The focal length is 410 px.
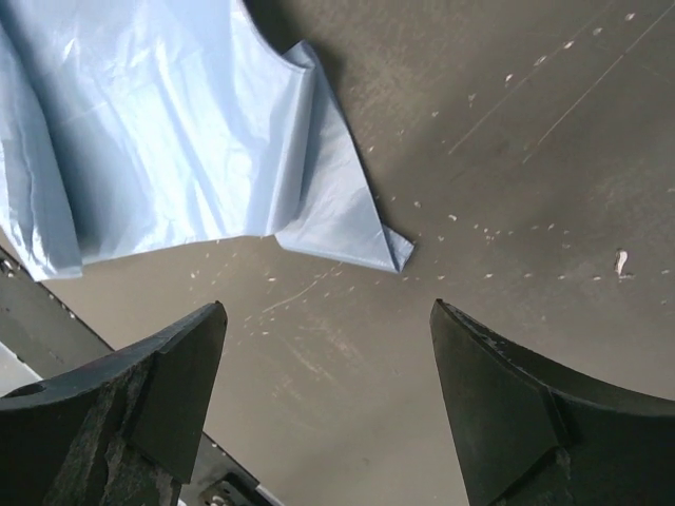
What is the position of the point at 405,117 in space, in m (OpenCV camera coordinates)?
(0.027, -0.055, 0.164)

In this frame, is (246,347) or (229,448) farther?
(229,448)

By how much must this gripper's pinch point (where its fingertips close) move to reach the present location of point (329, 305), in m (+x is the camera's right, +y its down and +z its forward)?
(-0.001, 0.006, 0.074)

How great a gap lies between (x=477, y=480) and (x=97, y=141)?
0.25 m

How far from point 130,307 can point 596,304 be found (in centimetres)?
28.5

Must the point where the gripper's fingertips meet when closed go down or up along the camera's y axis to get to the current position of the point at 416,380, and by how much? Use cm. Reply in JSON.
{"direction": "down", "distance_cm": 4.7}

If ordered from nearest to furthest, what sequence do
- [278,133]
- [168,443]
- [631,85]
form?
[168,443] < [631,85] < [278,133]

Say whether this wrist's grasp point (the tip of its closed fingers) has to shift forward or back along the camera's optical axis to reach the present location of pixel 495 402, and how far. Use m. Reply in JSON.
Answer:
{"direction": "back", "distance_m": 0.057}

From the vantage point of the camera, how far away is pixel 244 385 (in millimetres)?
285

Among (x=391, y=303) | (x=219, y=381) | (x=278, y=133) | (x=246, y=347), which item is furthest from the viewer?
(x=219, y=381)

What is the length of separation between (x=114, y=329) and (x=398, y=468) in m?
0.23

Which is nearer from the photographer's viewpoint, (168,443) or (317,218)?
(168,443)

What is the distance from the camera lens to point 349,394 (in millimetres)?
250

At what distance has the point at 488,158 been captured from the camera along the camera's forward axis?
0.522ft

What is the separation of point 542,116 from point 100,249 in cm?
26.8

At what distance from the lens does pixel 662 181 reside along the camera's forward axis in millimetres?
141

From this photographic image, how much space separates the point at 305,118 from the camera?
0.584ft

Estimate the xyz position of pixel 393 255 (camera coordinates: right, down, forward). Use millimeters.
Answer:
(26, 0, 193)

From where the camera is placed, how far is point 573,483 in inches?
2.53

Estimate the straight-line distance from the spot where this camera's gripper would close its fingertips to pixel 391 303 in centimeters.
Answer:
6.6

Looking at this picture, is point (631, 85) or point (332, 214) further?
point (332, 214)

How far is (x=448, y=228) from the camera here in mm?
178

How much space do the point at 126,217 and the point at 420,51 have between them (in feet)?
0.65

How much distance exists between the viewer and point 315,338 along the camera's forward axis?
9.40 inches

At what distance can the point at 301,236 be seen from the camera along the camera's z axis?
0.21 metres

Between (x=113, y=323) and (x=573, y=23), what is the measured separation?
0.33m

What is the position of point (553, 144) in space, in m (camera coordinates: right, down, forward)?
(0.078, -0.040, 0.149)
